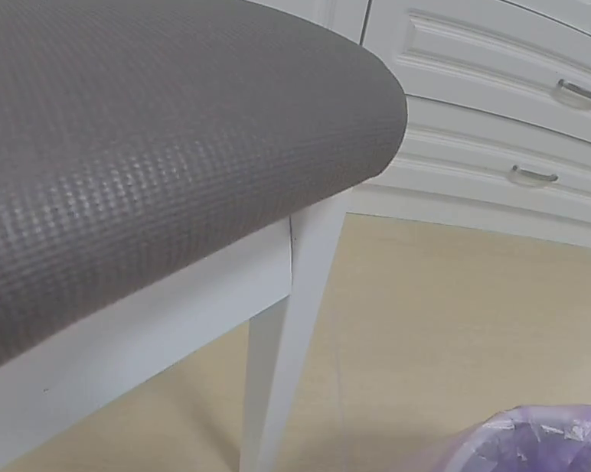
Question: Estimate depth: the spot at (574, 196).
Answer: That's 29.9 in.

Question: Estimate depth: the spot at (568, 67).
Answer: That's 22.7 in.

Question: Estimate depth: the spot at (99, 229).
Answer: That's 2.4 in.

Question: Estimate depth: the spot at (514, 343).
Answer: That's 24.0 in.

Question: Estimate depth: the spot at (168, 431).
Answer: That's 16.8 in.

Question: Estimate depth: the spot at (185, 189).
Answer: That's 2.7 in.

